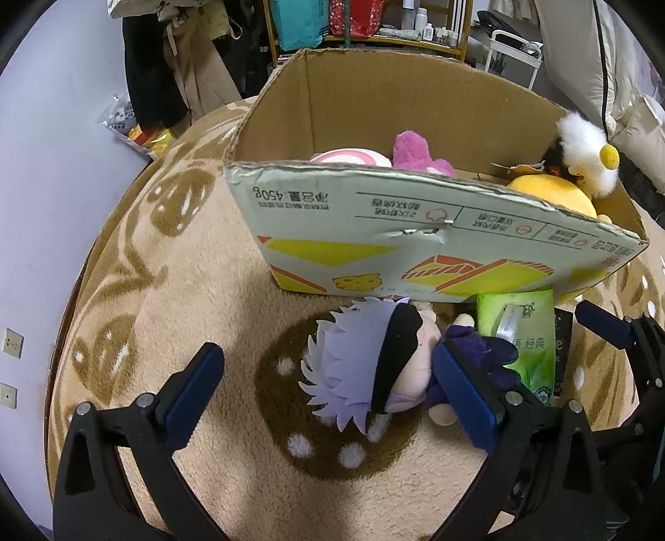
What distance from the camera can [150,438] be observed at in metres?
0.046

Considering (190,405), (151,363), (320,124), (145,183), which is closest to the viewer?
(190,405)

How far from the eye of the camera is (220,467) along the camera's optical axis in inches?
4.83

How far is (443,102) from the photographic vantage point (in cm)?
15.8

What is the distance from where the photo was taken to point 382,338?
11.7 cm

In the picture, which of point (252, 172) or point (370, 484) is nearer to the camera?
point (252, 172)

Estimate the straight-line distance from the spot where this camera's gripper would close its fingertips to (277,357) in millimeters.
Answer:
46

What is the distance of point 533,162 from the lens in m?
0.180

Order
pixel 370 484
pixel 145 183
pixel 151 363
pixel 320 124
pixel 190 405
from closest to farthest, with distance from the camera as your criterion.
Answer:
pixel 190 405 → pixel 370 484 → pixel 151 363 → pixel 320 124 → pixel 145 183

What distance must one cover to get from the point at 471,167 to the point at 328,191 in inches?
8.22

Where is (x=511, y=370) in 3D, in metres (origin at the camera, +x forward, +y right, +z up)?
(0.095, 0.089, -0.048)

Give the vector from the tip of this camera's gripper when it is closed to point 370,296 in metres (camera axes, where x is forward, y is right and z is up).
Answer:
(0.031, 0.027, 0.019)

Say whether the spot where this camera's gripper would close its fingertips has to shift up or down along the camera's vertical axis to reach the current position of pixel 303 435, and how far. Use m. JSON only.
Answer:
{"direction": "down", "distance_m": 0.066}

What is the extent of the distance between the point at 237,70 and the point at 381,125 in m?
0.915

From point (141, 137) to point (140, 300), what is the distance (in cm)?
86.7

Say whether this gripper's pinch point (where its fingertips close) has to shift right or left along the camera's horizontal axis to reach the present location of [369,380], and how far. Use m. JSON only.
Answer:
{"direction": "right", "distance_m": 0.019}

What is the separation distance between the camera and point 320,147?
0.720ft

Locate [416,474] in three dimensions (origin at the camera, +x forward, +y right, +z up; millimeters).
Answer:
(119, 56, -130)

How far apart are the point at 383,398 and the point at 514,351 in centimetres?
7.1

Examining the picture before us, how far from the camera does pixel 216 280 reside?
0.181 meters

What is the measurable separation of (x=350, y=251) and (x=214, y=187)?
0.197 m

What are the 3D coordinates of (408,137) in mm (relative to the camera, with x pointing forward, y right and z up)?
(172, 61, 103)

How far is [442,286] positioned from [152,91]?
3.160ft

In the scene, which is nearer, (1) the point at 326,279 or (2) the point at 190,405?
(2) the point at 190,405

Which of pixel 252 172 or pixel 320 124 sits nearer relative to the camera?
pixel 252 172

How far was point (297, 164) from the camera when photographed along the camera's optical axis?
0.069 m

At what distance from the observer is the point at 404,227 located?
9.1cm
